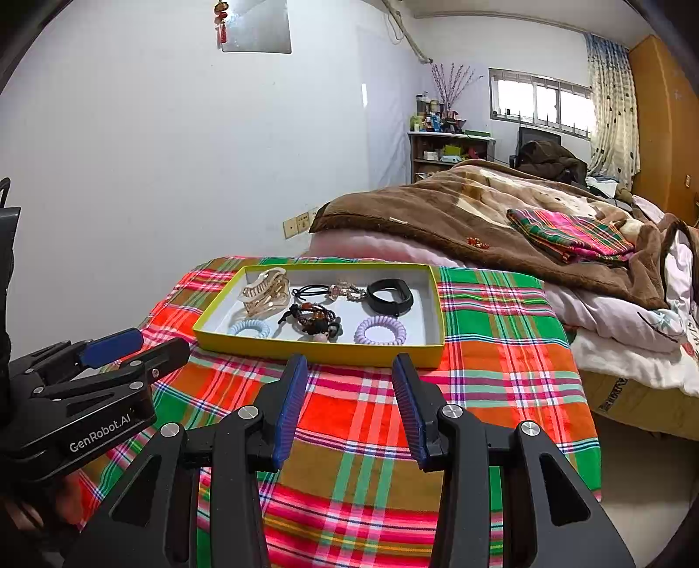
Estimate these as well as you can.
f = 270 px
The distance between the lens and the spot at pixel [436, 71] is 177.9 centimetres.
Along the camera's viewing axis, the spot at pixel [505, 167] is 135.3 centimetres out.
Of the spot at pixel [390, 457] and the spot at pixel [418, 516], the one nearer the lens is the spot at pixel [418, 516].
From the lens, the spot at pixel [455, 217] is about 61.0 centimetres away.
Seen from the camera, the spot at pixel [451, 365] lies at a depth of 24.5 centimetres.
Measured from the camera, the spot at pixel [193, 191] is 83.5 centimetres away.
